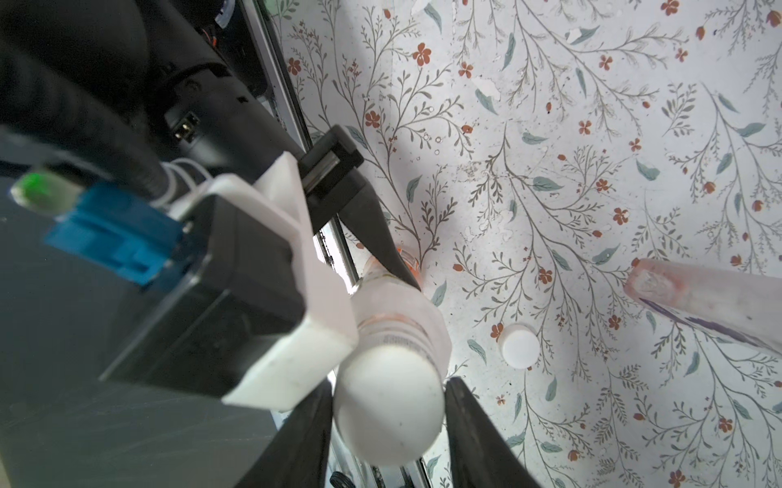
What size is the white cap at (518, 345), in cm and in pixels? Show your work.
Actual size ~ 4.6 cm
Edges: (509, 325), (529, 366)
Size in the image = sqrt((529 - 509)**2 + (366 - 325)**2) = 46 px
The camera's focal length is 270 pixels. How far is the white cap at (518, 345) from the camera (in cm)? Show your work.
Distance from the camera = focal length * actual size / size in the image = 270 * 4.6 / 46 = 27.0 cm
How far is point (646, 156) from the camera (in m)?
0.278
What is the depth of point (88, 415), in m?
0.299
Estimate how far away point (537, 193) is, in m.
0.282
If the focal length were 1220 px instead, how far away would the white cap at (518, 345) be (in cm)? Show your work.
Distance from the camera = focal length * actual size / size in the image = 1220 * 4.6 / 46 = 122.0 cm
